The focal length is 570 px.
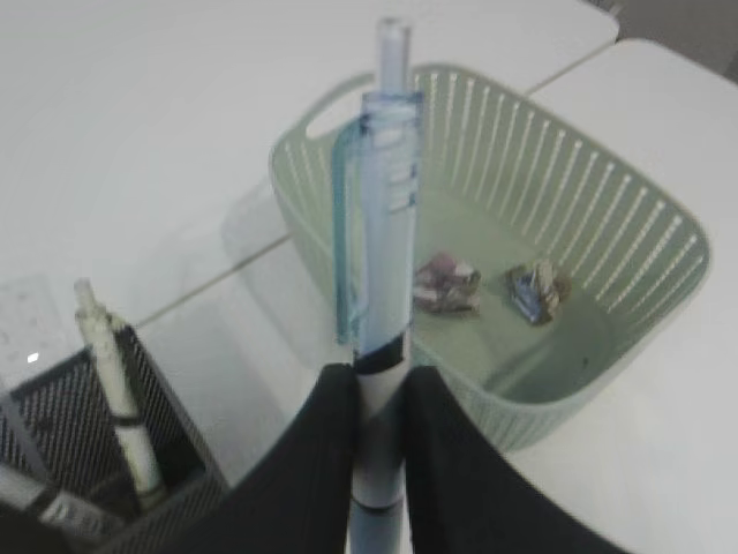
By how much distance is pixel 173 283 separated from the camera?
370mm

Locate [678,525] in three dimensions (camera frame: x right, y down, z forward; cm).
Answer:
(14.8, 12.8, 27.4)

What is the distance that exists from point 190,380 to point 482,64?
360 mm

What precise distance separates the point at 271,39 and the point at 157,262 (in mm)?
261

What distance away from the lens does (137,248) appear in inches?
15.25

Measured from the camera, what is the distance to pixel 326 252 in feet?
0.872

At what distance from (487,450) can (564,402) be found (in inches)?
5.82

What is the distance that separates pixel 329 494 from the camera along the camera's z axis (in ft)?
0.243

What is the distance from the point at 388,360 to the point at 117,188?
37.6 centimetres

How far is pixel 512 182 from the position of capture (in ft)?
1.214

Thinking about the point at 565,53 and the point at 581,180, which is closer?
the point at 581,180

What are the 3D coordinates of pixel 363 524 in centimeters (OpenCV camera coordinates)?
(-0.1, 5.5, 11.8)

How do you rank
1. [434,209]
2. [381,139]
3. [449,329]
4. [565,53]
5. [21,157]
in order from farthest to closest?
[565,53] > [21,157] > [434,209] > [449,329] > [381,139]

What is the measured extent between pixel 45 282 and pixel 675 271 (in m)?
0.373

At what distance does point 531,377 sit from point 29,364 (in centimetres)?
24.4

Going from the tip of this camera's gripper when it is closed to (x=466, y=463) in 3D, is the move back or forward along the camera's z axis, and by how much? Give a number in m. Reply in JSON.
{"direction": "back", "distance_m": 0.039}

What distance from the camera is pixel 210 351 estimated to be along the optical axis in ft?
1.116

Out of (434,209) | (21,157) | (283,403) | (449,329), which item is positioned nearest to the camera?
(283,403)

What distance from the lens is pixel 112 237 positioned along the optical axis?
394 mm

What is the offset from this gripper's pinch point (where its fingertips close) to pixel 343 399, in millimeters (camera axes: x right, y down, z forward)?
(-7, -7, -20)

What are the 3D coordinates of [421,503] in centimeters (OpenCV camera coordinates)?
(0.9, 4.2, 9.9)

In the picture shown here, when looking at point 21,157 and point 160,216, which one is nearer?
point 160,216

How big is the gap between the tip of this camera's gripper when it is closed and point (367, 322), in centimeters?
2.8

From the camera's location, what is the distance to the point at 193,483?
19.3 cm

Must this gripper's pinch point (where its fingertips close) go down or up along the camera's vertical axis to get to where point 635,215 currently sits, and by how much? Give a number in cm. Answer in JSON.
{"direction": "up", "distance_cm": 5.5}

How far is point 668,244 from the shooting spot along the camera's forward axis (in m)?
0.290

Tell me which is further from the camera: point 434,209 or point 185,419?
point 434,209
